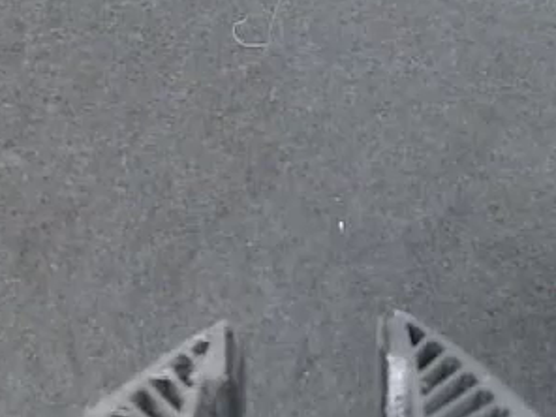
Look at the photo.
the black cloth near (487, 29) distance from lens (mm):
210
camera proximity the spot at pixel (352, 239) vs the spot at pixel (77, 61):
spot at pixel (352, 239)
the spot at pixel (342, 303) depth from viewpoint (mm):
182
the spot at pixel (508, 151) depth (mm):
194
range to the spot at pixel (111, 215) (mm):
198
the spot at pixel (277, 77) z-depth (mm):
211
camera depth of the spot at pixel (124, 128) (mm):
209
